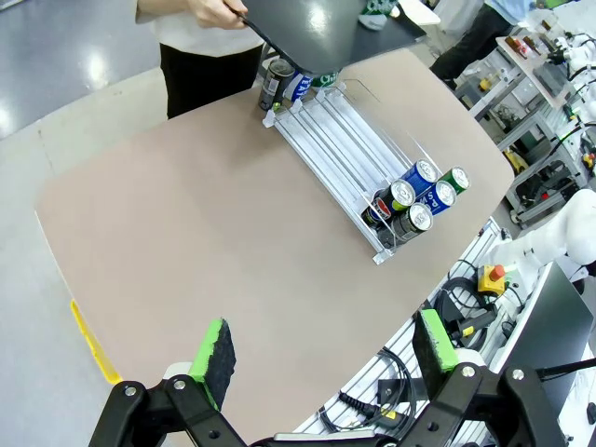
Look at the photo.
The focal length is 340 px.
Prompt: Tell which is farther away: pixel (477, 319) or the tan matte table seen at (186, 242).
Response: Pixel (477, 319)

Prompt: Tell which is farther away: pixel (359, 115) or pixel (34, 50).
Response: Pixel (34, 50)

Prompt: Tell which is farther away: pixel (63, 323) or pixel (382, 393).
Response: Pixel (63, 323)

